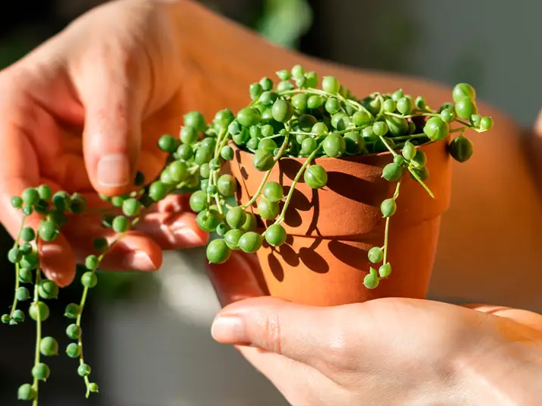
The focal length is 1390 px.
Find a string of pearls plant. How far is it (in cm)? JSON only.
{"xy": [214, 206], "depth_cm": 53.9}
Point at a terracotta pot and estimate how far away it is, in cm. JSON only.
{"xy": [351, 228], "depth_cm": 52.1}
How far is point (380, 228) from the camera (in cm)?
52.4
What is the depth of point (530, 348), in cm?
50.5
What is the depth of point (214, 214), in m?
0.528
